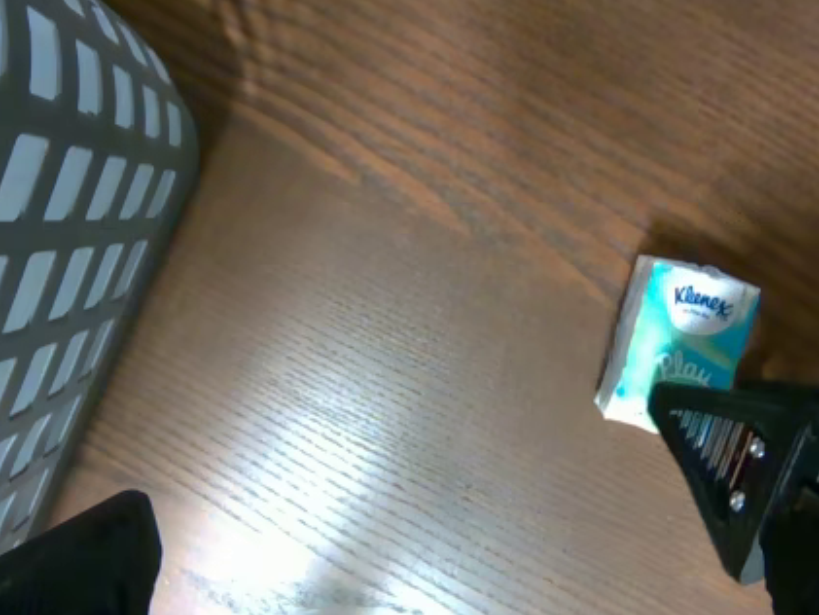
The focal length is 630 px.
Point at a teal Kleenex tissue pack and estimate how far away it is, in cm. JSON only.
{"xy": [689, 306], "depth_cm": 27.2}
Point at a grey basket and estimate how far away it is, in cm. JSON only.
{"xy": [14, 158], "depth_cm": 15.6}
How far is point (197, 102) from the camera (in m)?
0.300
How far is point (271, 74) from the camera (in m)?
0.298
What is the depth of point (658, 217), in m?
0.298
